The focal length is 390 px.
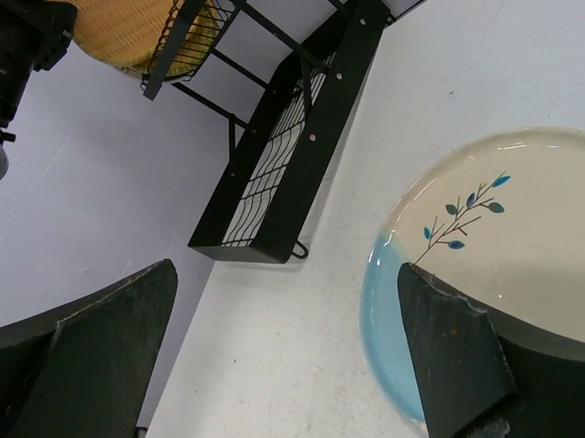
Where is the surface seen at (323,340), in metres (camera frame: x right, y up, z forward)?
(0.030, -0.117, 0.374)

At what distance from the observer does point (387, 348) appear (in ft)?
0.958

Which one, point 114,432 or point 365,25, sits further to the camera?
point 365,25

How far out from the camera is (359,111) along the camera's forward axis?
1.671 feet

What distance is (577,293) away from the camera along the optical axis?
0.647ft

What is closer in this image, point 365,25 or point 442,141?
point 442,141

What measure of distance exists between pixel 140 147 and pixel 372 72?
0.461 meters

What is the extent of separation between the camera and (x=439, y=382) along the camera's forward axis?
0.343 feet

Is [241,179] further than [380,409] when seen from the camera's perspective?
Yes

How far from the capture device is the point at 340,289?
386 mm

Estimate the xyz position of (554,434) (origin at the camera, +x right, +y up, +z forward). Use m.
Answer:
(0.042, -0.034, 0.060)

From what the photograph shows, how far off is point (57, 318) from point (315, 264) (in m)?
0.366

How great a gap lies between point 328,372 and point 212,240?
40.2 cm

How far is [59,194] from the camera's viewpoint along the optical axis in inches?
27.25

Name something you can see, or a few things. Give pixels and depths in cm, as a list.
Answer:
- cream-blue plate (522,212): 24.4 cm

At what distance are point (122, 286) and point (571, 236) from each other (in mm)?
226

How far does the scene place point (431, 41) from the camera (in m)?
0.433

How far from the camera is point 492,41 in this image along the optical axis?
0.347 meters
